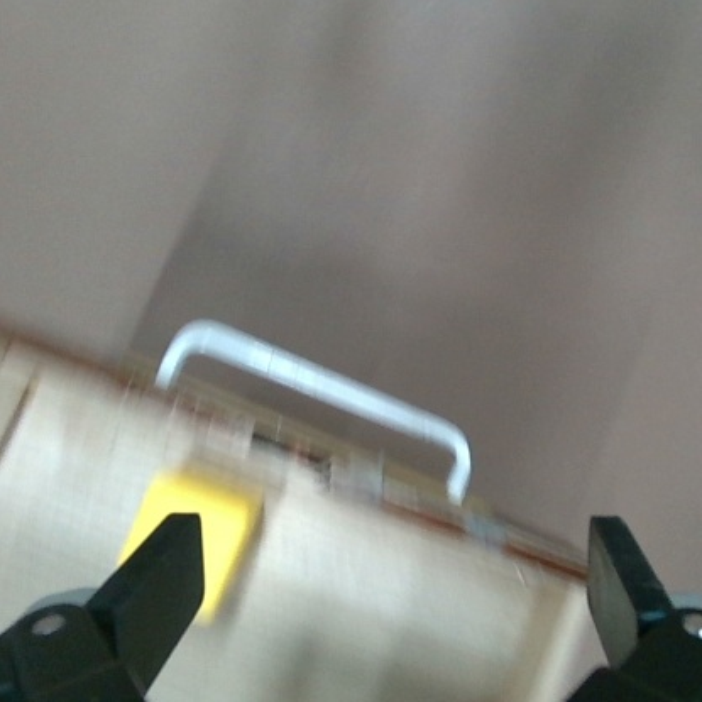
tool tip to the tray @ (400, 618) ... 11.1 inches
the handle @ (320, 388) horizontal offset from tool tip ... 3.0 inches to the left
fingers to the block @ (234, 518) forward along the approach axis ... 8.3 inches
the block @ (234, 518) lateral position vs fingertips ... 4.3 inches to the left
tool tip to the handle @ (320, 388) along axis ... 12.6 inches
